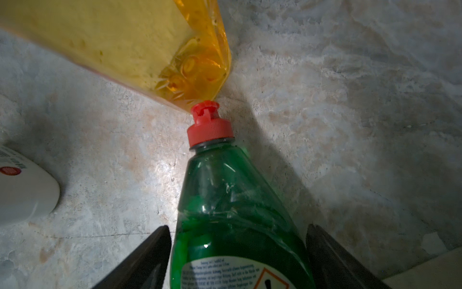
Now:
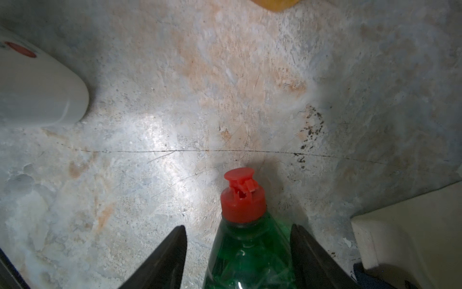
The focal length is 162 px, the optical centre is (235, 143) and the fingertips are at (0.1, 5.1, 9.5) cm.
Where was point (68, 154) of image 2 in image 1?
[41, 241]
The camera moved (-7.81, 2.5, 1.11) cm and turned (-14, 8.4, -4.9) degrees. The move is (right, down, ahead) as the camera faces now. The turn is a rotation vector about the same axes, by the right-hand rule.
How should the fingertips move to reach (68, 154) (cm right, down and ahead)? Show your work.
Same point in image 1: (41, 241)
Lens distortion: small
Corrected for the turn = (41, 241) rotated by (14, -8.4, 4.9) degrees = (-8, 189)
Disparity in x = -8 − 68 = -76 px
Pixels from centre = -8 − 235 = -243 px
Depth = (focal length × move right − pixels from centre × move ahead) ÷ disparity = (162 × (-7.81) − (-243) × 1.11) ÷ (-76) = (-1265.22 − (-269.73)) ÷ (-76) = -995.49 ÷ (-76) = 13.1 cm
Right of the camera = (x − centre x) × depth ÷ focal length = (68 − 235) × 13.1 ÷ 162 = -13.5 cm
Down from the camera = (y − centre y) × depth ÷ focal length = (154 − 143) × 13.1 ÷ 162 = 0.9 cm
Offset = (right, down, depth) − fingertips = (-13.5, 0.9, 13.1) − (0.1, 5.1, 9.5) = (-13.6, -4.2, 3.6) cm
Between the fingers? no
